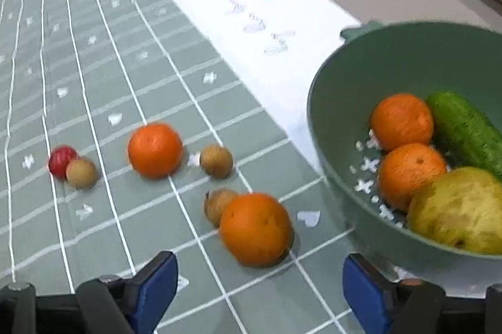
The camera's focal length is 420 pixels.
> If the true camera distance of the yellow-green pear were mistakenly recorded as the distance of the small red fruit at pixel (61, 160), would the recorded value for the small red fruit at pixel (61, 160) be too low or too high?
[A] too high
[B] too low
[B] too low
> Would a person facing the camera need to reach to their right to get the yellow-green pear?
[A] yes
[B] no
[B] no
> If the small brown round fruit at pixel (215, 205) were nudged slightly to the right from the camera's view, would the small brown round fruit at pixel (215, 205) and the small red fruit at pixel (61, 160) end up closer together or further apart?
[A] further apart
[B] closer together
[A] further apart
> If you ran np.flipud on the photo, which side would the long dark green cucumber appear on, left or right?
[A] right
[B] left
[A] right
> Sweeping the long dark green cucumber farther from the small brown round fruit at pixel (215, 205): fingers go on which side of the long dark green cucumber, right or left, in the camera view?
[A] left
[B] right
[A] left
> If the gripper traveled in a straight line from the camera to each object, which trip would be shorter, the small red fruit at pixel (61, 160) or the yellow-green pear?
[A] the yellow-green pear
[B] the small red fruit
[A] the yellow-green pear
